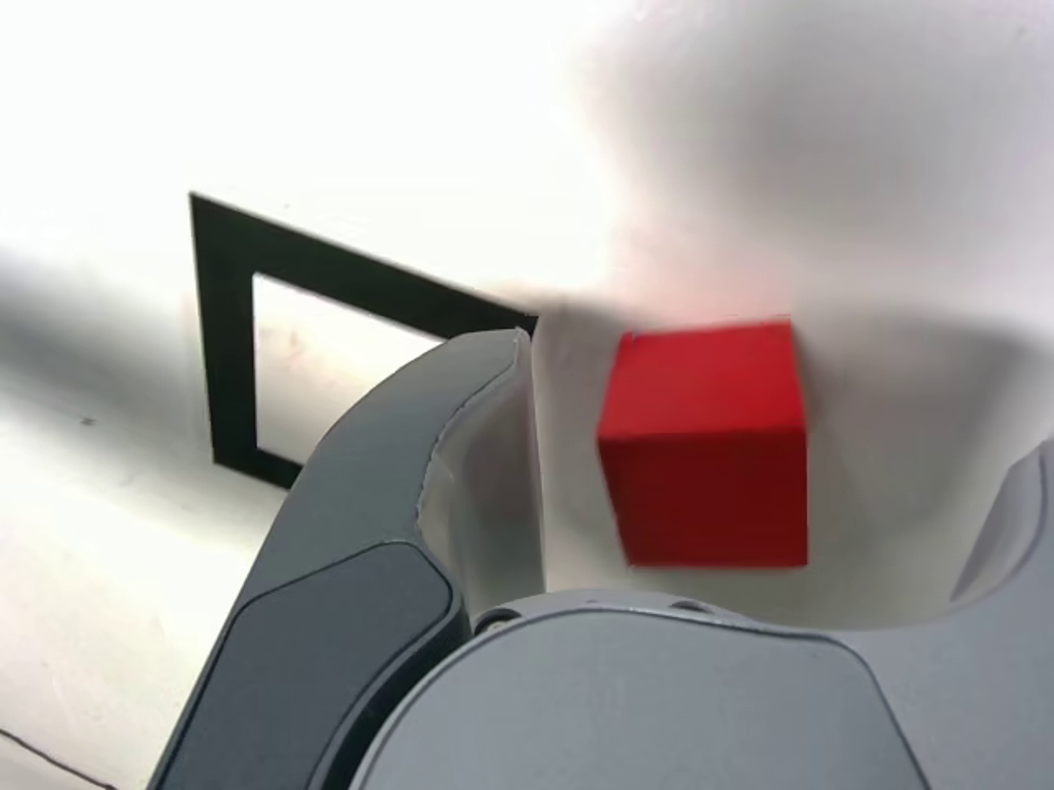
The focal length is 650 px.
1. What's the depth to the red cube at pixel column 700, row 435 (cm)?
12.3 centimeters.
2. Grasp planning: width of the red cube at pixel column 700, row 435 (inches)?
1.5 inches.
